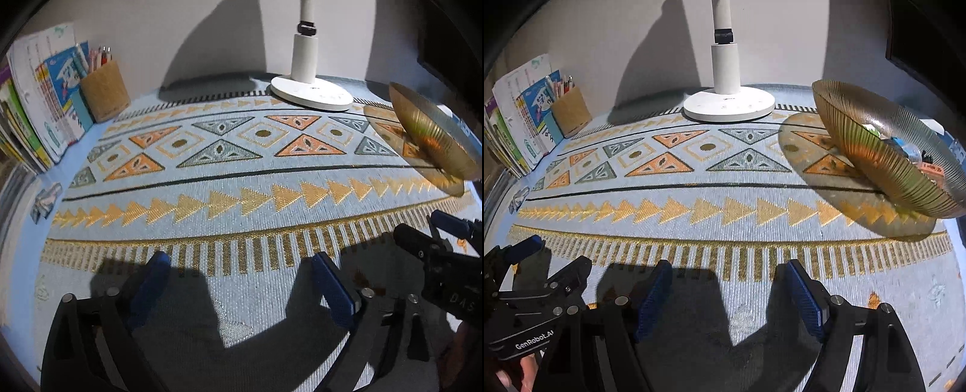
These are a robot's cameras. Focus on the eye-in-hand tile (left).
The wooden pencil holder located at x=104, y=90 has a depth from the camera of 25 cm.
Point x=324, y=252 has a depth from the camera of 10 cm.
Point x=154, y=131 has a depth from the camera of 23 cm.
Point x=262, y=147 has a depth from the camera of 19 cm.
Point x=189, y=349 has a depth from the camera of 8 cm.
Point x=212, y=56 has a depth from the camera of 30 cm.
